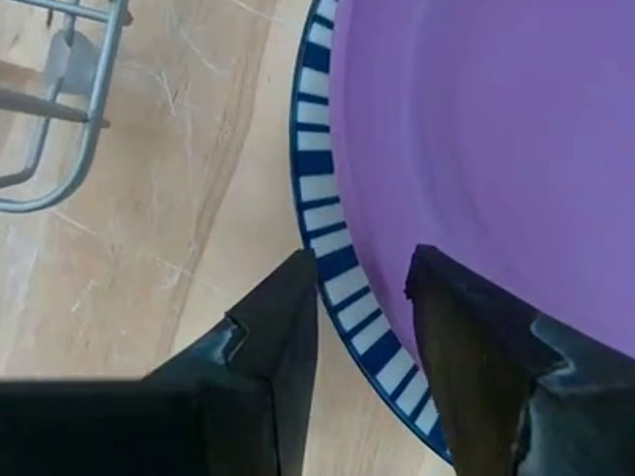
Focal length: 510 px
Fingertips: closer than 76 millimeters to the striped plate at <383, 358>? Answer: Yep
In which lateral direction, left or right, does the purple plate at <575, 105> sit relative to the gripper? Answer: right
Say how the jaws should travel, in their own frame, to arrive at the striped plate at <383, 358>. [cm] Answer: right 0.8, down 3.0, forward 1.2
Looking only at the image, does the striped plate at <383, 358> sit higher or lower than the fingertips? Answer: Lower
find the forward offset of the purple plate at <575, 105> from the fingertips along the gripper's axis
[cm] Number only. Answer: 5.1
